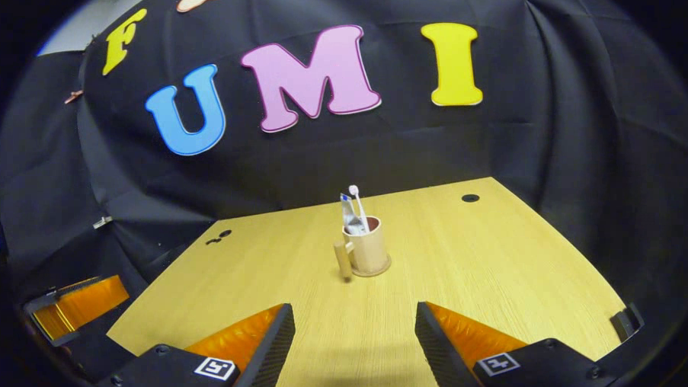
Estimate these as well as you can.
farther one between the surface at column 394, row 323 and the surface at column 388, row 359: The surface at column 394, row 323
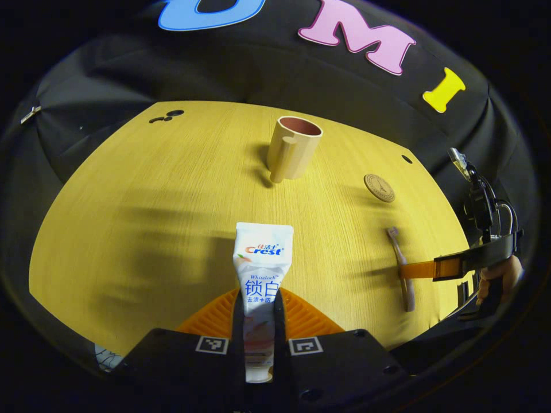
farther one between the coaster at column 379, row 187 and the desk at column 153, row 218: The coaster
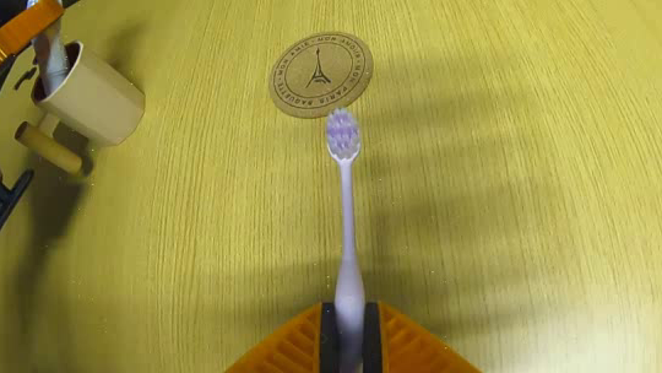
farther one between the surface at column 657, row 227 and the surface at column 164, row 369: The surface at column 164, row 369
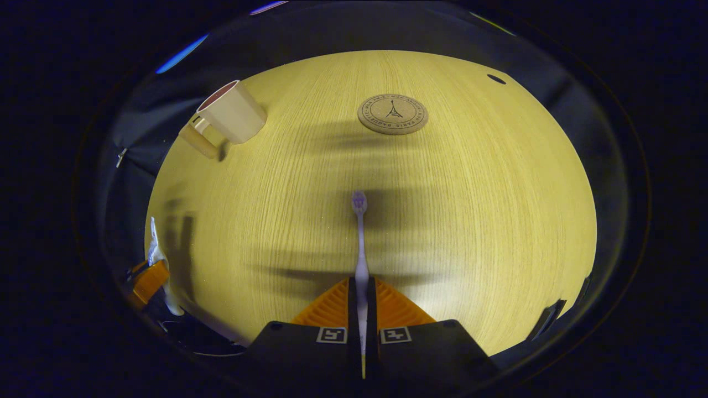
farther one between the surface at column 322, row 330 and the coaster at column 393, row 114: The coaster at column 393, row 114
